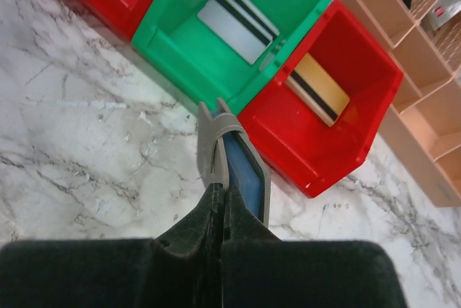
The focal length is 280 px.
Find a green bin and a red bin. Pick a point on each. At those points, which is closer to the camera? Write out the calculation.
Green bin: pixel (177, 51), depth ~ 25.6 cm
Red bin: pixel (314, 152), depth ~ 34.1 cm
Depths: 25.6 < 34.1
Closer: green bin
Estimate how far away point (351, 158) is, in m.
0.27
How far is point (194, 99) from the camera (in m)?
0.28
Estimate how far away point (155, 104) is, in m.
0.29
